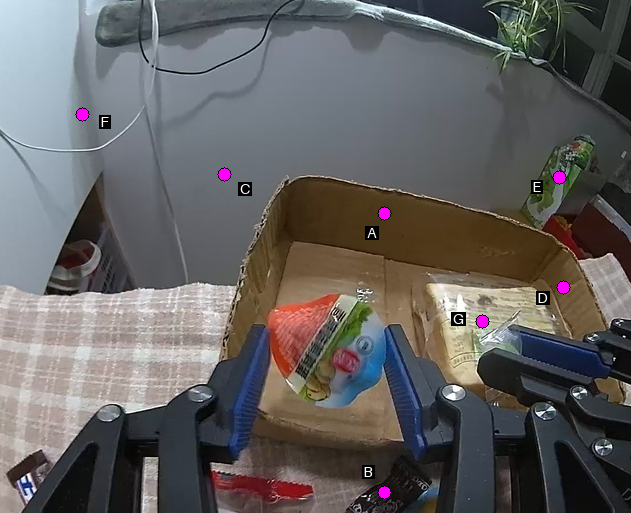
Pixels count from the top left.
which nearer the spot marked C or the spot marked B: the spot marked B
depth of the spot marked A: 241 millimeters
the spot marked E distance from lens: 674 millimeters
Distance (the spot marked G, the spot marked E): 797 millimeters
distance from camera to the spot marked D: 222 millimeters
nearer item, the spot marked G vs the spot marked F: the spot marked G
